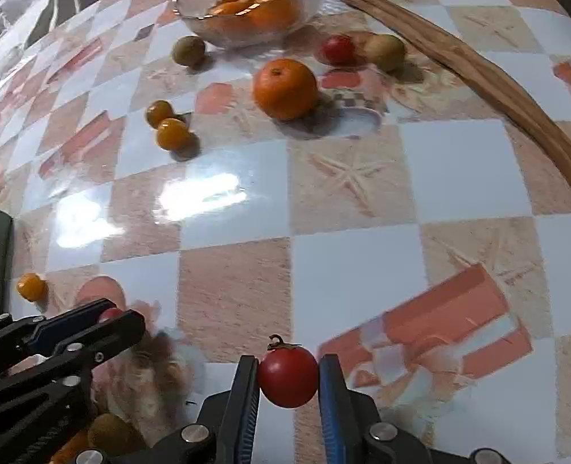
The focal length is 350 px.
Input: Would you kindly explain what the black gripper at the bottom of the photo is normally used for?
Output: It is normally used for grasping, holding and moving objects.
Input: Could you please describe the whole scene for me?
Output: A black gripper reaches over a shiny, checkered surface of white and speckled pinkish-tan squares. A small, round red item sits at the gripper's fingers, and other small round items in red, orange and olive tones are scattered around. Part of a clear container is visible along the top edge.
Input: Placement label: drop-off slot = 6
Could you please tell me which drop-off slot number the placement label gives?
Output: Slot 6
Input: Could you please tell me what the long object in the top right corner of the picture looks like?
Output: A brown wooden stick
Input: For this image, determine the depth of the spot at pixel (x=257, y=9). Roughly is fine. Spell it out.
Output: nineteen centimetres
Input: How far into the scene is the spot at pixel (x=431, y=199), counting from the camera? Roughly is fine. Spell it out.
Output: seventeen centimetres
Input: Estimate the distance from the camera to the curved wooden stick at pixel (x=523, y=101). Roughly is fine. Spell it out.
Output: sixteen centimetres
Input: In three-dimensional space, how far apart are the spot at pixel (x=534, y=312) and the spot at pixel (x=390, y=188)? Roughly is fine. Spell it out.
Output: ten centimetres
